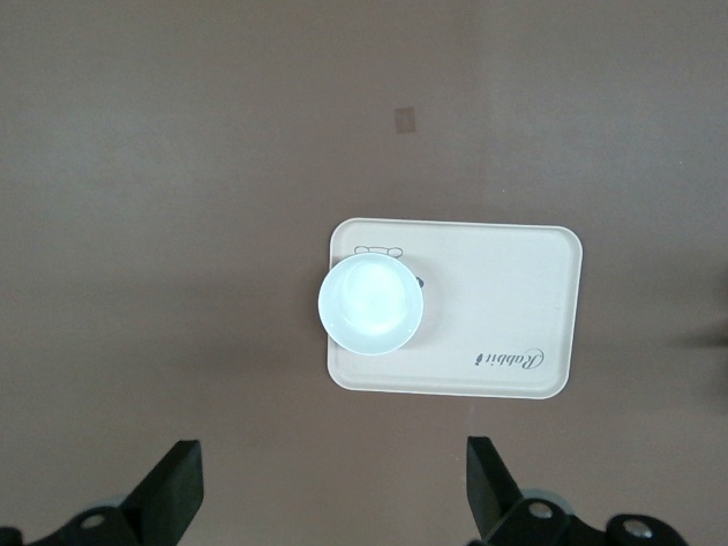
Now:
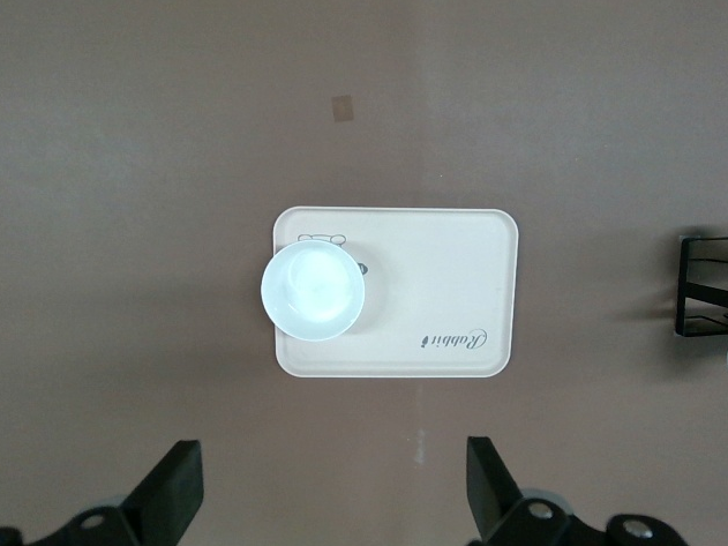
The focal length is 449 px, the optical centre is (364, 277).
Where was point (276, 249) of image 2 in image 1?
[333, 261]
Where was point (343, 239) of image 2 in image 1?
[400, 252]
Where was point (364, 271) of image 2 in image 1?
[421, 286]
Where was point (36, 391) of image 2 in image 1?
[93, 391]
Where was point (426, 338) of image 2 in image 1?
[480, 356]
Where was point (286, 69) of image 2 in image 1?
[350, 80]
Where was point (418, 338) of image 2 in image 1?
[472, 356]
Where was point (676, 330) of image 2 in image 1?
out of view
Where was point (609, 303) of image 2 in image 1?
[677, 327]
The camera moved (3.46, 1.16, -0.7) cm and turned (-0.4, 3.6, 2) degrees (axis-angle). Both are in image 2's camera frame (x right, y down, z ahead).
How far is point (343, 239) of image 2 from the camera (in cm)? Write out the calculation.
In image 1: (400, 252)
Lens distortion: small
Without the rotation = (400, 252) rotated by (0.4, -3.6, -2) degrees = (371, 248)
Parallax in x = 371 - 343 = 28 px
Pixels from centre = 371 - 364 = 7 px
Depth = (focal length · move right - pixels from centre · move ahead) / parallax = (449 · 3.46 - 7 · (-0.7)) / 28 = (1553.54 - (-4.9)) / 28 = 1558.44 / 28 = 55.7 cm
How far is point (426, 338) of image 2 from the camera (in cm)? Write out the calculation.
In image 1: (480, 356)
Lens distortion: small
Without the rotation = (480, 356) rotated by (0.4, -3.6, -2) degrees = (453, 348)
Parallax in x = 453 - 426 = 27 px
Pixels from centre = 453 - 364 = 89 px
Depth = (focal length · move right - pixels from centre · move ahead) / parallax = (449 · 3.46 - 89 · (-0.7)) / 27 = (1553.54 - (-62.3)) / 27 = 1615.84 / 27 = 59.8 cm
